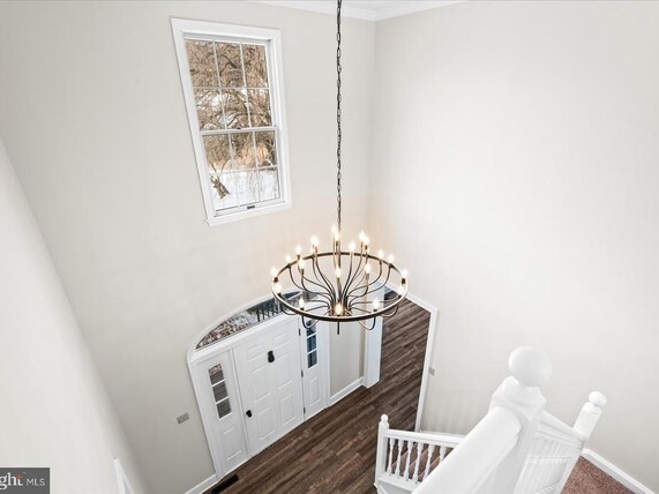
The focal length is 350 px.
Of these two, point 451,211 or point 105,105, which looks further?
point 451,211

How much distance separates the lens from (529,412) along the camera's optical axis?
103 centimetres

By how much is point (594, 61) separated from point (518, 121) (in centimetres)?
63

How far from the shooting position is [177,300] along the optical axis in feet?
11.9

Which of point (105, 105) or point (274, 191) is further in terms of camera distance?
point (274, 191)

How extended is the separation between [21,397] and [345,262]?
3725mm

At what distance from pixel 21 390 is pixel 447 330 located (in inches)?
150

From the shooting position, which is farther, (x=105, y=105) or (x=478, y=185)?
(x=478, y=185)

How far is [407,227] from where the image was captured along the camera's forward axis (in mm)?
4294

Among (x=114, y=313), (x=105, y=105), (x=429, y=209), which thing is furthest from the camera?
(x=429, y=209)

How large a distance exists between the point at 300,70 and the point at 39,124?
7.40ft

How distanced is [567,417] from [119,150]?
4.55m

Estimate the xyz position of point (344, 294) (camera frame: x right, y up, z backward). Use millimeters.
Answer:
(100, -310, -2268)

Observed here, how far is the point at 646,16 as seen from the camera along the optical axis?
209cm

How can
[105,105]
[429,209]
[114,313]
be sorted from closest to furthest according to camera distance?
[105,105]
[114,313]
[429,209]

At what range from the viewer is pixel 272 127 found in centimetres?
373

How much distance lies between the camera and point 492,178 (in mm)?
3217

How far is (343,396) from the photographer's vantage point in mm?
5929

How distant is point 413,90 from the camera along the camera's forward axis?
3749mm

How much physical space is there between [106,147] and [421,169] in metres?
3.00

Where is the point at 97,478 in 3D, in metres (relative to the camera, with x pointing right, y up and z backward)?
(-1.43, -1.44, -2.22)

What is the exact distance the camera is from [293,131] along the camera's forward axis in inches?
149

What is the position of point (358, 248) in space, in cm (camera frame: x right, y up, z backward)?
(41, -2, -487)
